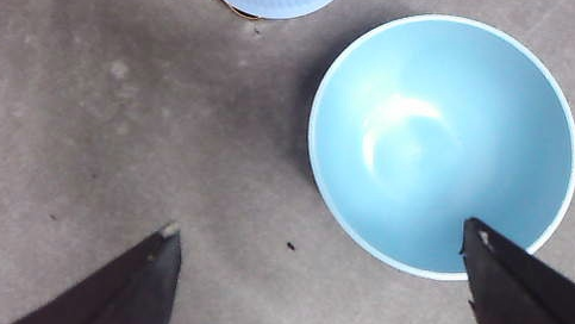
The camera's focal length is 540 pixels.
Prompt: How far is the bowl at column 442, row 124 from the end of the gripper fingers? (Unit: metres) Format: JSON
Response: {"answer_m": 0.192}

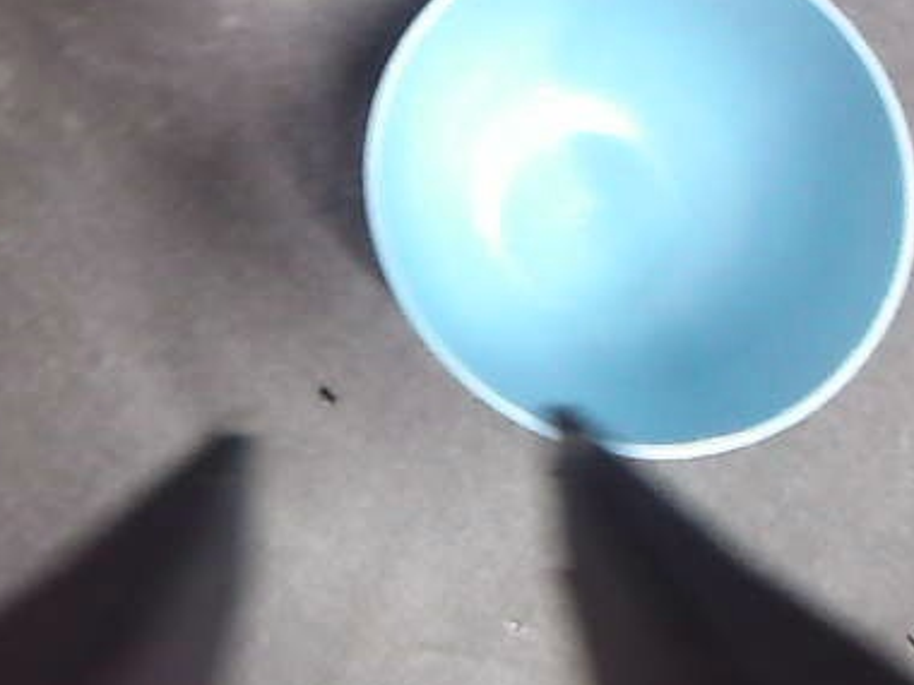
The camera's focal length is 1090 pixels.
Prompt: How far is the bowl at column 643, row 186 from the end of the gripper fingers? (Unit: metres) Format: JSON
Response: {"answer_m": 0.187}

